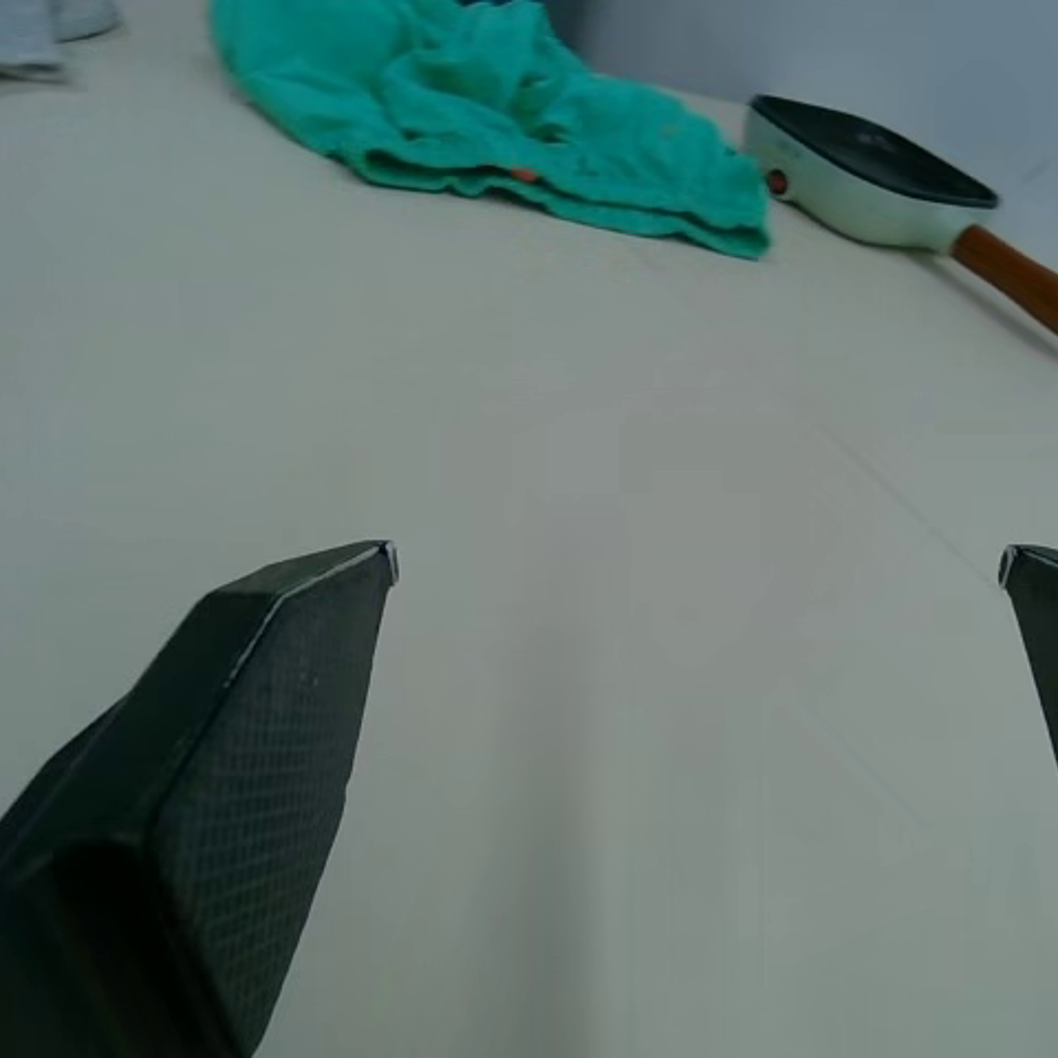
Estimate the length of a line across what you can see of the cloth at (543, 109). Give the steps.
True size ≈ 27.8 cm
Edges: (218, 44), (730, 147)
Apparent size = sqrt((730 - 218)^2 + (147 - 44)^2) = 522 px
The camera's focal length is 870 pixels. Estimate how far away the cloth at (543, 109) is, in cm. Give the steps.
Distance = focal length * true size / apparent size = 870 * 27.8 / 522 = 46.3 cm
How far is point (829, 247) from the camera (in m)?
0.601
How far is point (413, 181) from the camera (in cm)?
43.5
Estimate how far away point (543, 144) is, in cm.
47.4
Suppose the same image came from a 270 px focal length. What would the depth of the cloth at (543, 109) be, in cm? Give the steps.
Distance = focal length * true size / apparent size = 270 * 27.8 / 522 = 14.4 cm
